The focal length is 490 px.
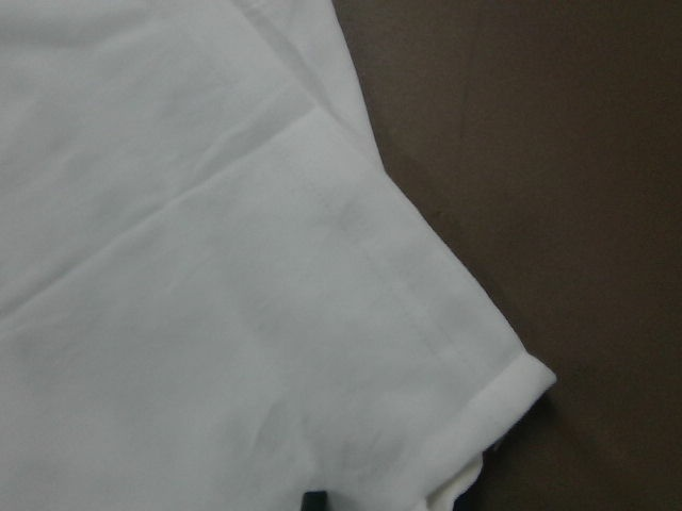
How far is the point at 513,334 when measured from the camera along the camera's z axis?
0.519ft

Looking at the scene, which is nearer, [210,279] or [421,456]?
[421,456]

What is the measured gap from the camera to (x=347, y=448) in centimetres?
15.3

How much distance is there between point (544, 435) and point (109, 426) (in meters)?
0.141

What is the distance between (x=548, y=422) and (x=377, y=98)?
0.407ft

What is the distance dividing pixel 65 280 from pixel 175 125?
69 millimetres

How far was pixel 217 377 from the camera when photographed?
0.164 metres

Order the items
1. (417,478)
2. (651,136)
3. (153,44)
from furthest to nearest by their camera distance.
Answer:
(153,44), (651,136), (417,478)

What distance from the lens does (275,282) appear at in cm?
16.9

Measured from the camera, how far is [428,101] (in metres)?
0.179

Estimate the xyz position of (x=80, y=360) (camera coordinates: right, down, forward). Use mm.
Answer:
(-90, 37, 170)

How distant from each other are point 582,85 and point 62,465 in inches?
8.70

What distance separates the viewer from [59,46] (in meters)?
0.198

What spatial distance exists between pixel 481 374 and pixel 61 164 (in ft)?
0.557

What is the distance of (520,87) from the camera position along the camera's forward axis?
177 mm

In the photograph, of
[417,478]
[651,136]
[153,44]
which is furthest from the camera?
[153,44]

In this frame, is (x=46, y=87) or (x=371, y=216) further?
(x=46, y=87)

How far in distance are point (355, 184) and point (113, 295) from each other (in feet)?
0.307

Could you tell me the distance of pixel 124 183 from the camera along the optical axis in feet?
0.599

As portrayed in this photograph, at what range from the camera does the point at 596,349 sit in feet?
0.511

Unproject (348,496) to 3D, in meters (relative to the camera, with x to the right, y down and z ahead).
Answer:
(0.002, 0.073, 0.149)

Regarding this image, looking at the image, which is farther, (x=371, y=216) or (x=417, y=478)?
(x=371, y=216)

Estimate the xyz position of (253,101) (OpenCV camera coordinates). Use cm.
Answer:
(-3.3, -5.7, 18.5)
